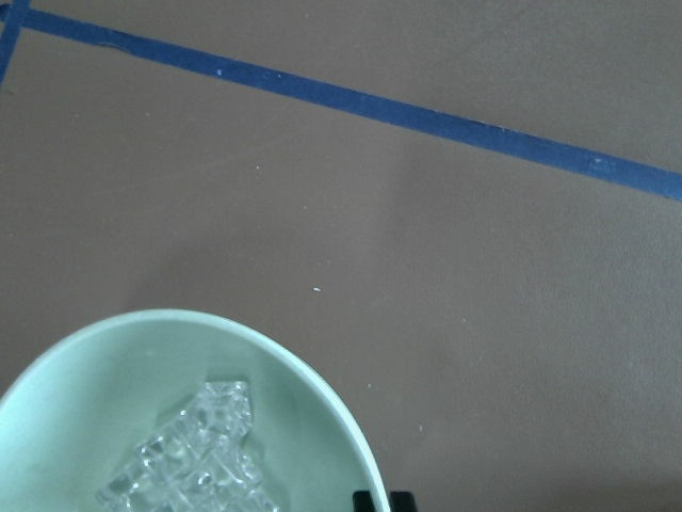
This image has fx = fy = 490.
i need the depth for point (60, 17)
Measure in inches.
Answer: about 9.4 in
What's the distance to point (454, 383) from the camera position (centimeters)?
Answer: about 19.7 cm
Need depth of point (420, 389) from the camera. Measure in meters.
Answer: about 0.199 m
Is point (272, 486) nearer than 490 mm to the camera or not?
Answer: yes
